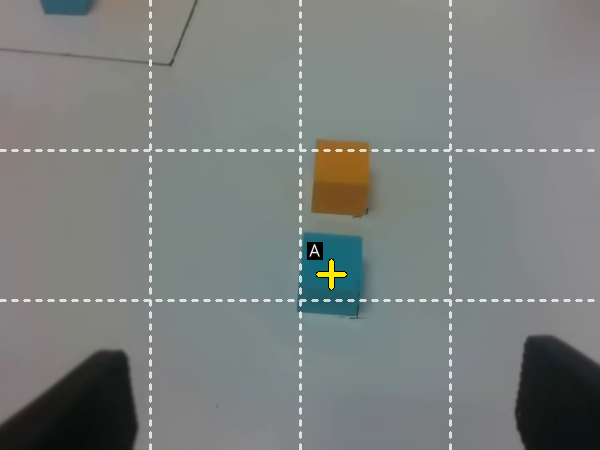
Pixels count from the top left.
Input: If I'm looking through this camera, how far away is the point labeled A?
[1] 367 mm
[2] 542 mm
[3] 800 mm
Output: [1]
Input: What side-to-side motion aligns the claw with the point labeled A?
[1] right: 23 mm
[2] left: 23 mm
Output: [1]
